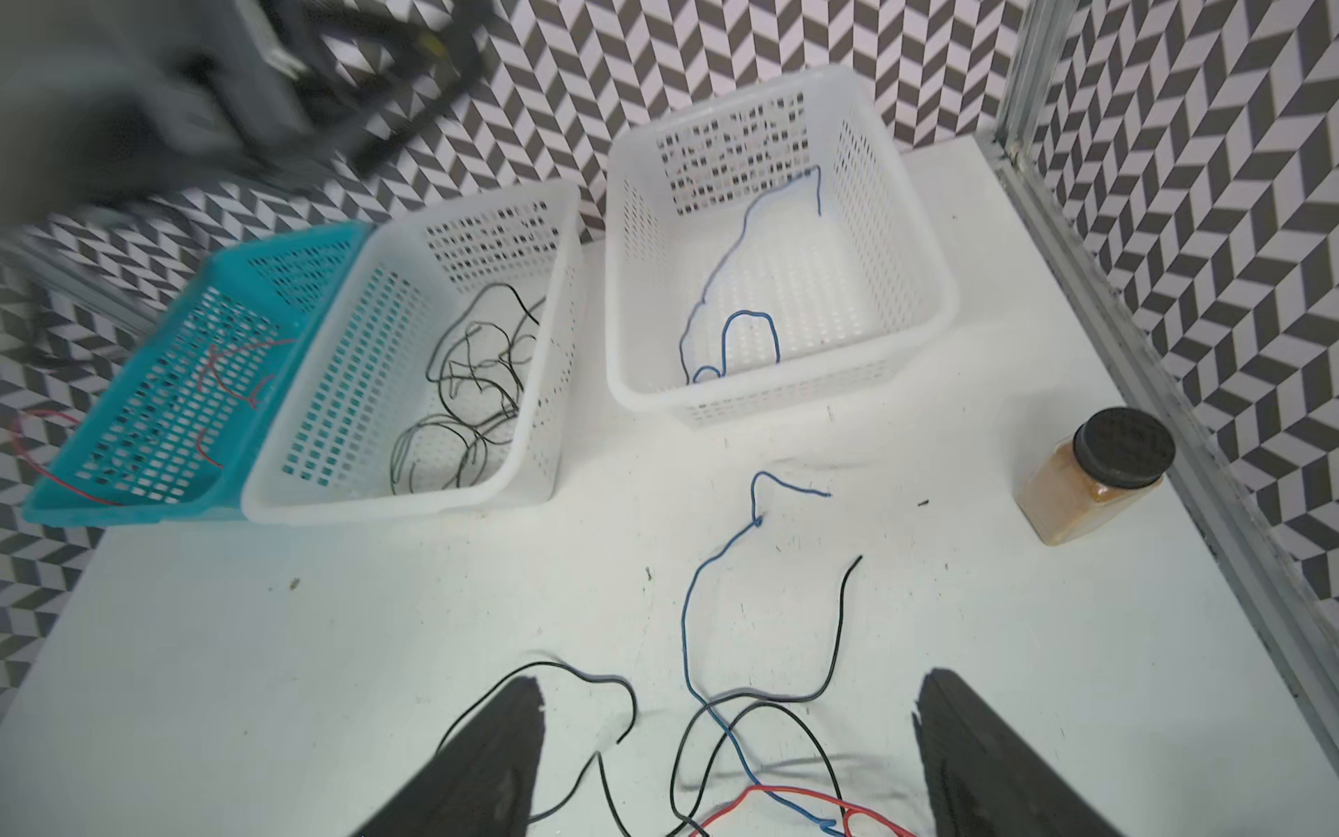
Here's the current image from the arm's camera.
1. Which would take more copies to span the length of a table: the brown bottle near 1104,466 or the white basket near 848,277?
The brown bottle.
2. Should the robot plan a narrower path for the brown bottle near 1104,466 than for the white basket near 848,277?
Yes.
